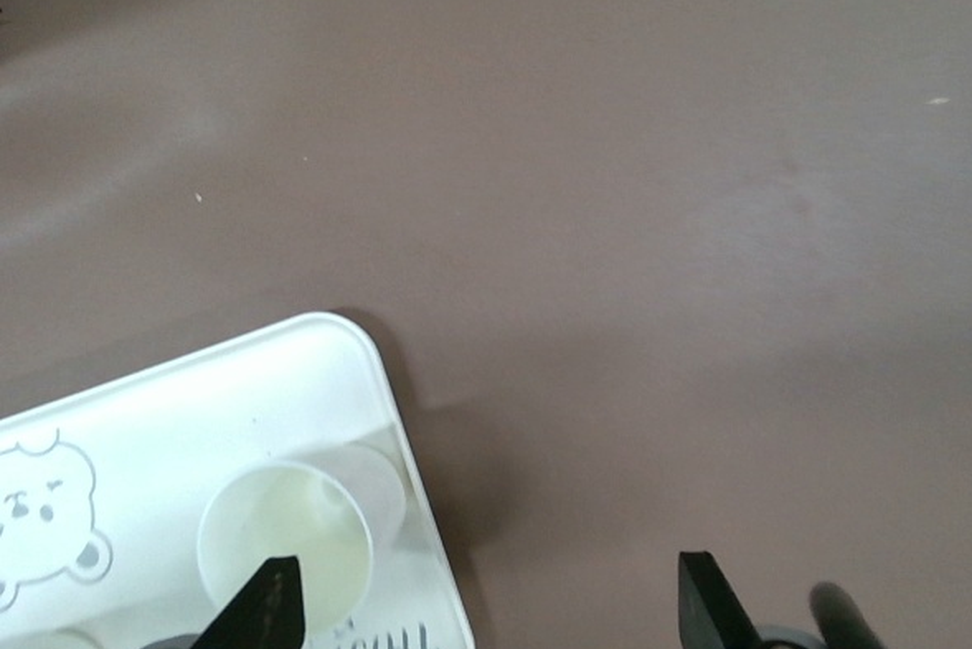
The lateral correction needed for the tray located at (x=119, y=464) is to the left.
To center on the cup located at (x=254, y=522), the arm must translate left.
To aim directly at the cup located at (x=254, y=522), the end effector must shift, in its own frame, down.
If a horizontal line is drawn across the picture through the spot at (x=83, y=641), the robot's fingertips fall above it.
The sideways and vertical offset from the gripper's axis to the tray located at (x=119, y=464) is 8.6 inches to the left and 1.5 inches down.
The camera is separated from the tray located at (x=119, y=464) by 14.0 inches.
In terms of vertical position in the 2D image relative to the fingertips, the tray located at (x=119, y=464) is further up.
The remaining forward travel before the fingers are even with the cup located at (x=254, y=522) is 6.1 inches.
